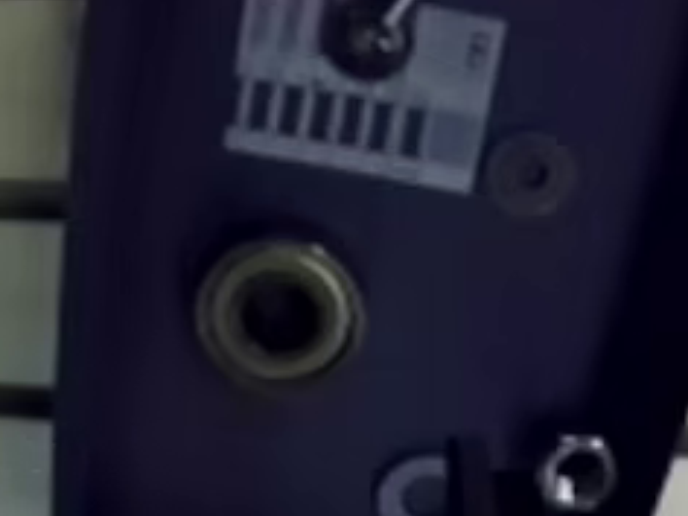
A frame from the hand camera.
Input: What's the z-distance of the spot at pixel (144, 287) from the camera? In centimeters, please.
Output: 23.6 cm
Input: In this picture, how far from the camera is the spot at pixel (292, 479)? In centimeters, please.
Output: 25.2 cm
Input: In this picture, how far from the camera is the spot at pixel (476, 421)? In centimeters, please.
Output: 24.3 cm
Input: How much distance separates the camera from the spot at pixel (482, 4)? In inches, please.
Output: 8.3 in
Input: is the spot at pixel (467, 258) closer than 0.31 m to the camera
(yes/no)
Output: yes
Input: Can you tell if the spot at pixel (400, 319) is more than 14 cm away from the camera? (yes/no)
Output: yes
